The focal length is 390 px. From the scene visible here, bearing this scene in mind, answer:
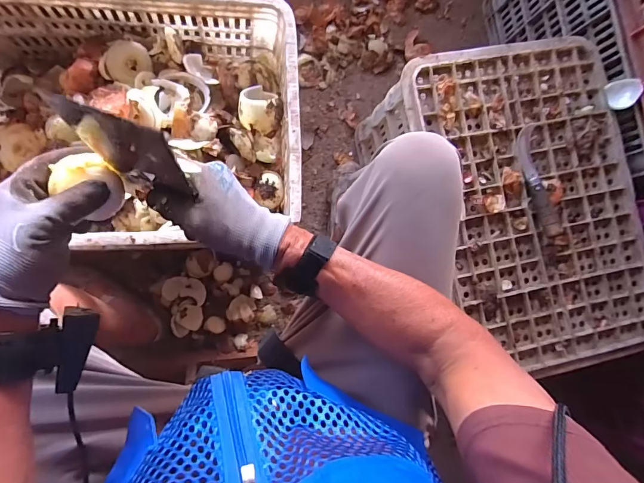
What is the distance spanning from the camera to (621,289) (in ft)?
2.151

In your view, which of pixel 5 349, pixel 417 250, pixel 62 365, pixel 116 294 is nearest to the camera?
pixel 5 349

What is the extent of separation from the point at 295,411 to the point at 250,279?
51.6cm

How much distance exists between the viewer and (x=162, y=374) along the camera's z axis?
74.4 centimetres

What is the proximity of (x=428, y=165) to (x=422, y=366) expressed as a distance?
0.649ft

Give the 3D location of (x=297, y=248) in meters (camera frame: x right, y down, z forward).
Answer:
(-0.023, 0.006, 0.355)

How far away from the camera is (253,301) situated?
798 mm

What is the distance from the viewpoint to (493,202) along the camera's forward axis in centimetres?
62.4

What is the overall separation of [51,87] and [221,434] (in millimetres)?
664

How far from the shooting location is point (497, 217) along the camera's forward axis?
63.6 cm

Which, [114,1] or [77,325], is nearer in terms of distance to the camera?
[77,325]

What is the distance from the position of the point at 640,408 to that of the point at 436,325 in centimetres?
69.4

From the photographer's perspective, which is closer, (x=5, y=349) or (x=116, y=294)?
(x=5, y=349)

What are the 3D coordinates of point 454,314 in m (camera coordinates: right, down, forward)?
(0.118, 0.065, 0.356)

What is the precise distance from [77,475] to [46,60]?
0.664 metres

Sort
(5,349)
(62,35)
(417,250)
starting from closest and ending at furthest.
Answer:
(5,349), (417,250), (62,35)

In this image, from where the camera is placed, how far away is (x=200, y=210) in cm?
32.8

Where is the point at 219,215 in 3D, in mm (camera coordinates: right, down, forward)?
(-89, -22, 335)

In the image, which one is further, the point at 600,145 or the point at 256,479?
the point at 600,145

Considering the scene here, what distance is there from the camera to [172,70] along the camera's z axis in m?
0.607

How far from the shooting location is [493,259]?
2.048 ft

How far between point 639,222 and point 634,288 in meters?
0.108

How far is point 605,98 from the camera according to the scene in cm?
67.4
